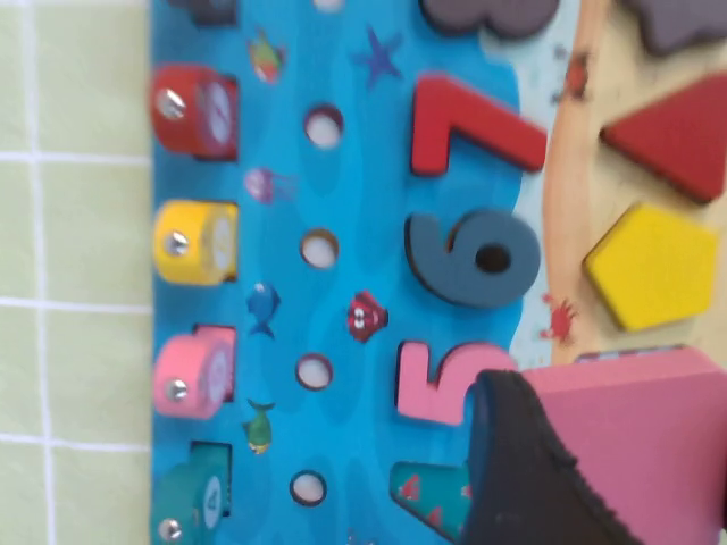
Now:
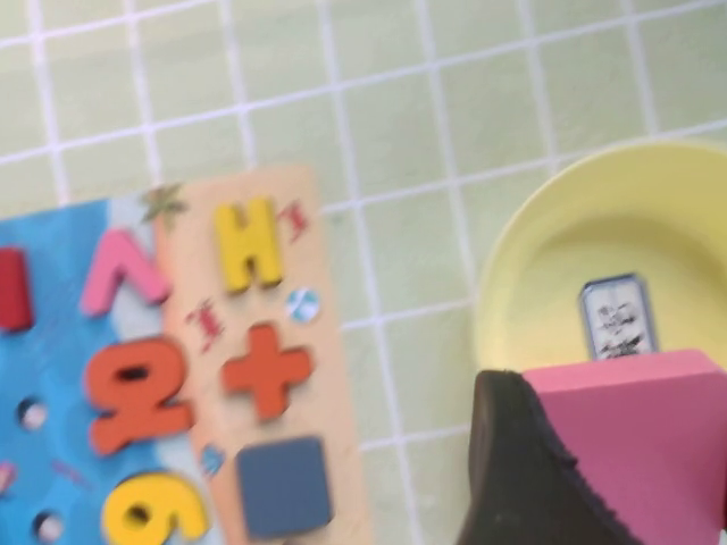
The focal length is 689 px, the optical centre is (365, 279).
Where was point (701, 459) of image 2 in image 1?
moved
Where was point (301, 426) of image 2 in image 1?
out of view
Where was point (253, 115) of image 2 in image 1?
out of view
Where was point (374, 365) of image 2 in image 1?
out of view
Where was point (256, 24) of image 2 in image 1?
out of view
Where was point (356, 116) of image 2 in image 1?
out of view
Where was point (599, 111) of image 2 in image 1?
out of view
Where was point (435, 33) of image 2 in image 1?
out of view
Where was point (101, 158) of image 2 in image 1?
out of view
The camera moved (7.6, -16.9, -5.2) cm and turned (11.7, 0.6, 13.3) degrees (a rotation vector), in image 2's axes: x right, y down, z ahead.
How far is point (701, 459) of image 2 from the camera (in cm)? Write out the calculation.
In image 1: it moved, so can't triangulate
Depth ≈ 11.3 cm
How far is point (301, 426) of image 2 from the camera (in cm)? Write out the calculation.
In image 1: out of view, so can't triangulate
Depth ≈ 28.2 cm
